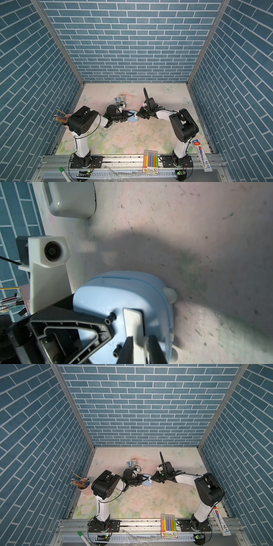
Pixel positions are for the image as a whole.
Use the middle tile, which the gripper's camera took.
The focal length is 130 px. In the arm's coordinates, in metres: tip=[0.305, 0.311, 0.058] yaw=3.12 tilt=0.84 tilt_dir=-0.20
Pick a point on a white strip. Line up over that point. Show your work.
White strip: at (134, 324)
Going straight down, the gripper lands at: (142, 339)
Error right in the picture ≈ -0.008 m
Error up in the picture ≈ 0.008 m
Picture right, in the arm's axes = (cos(yaw), sin(yaw)) = (cos(3.12), sin(3.12)) = (-1.000, 0.022)
Picture up, in the arm's axes = (-sin(yaw), cos(yaw)) = (-0.022, -1.000)
Move = error right × picture right + error up × picture up = -0.008 × (-1.000, 0.022) + 0.008 × (-0.022, -1.000) = (0.008, -0.008) m
New position = tip + move = (0.305, 0.311) + (0.008, -0.008) = (0.313, 0.303) m
Length of the move = √(0.008² + (-0.008)²) = 0.011 m
Lined up to begin with (within 0.02 m)? 0.011 < 0.02, so yes
